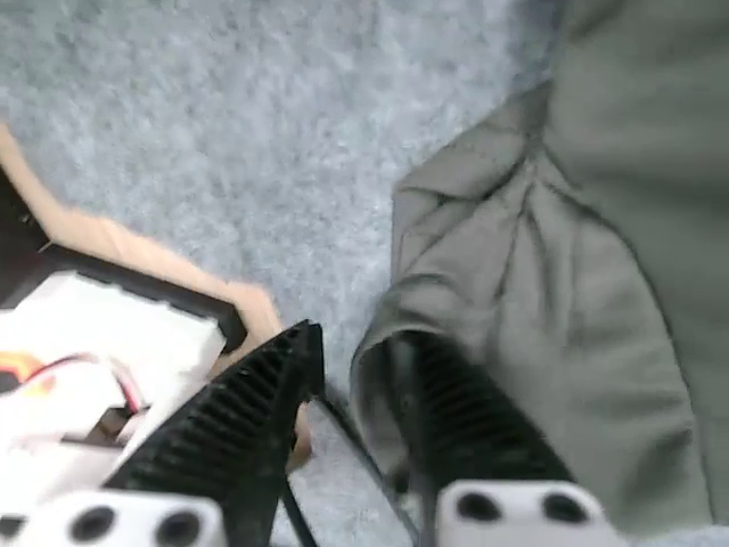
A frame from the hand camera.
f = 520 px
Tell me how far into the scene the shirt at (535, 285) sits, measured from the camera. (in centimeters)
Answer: Approx. 12.4 centimeters.
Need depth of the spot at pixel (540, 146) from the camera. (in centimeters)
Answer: Approx. 11.0 centimeters.
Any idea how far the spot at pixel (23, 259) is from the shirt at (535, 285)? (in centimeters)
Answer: Approx. 14.3 centimeters.
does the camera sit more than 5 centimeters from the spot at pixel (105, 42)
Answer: Yes.
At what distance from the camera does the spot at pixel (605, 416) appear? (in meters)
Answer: Approx. 0.140 meters.
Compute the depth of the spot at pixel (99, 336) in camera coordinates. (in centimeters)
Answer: Approx. 14.8 centimeters.
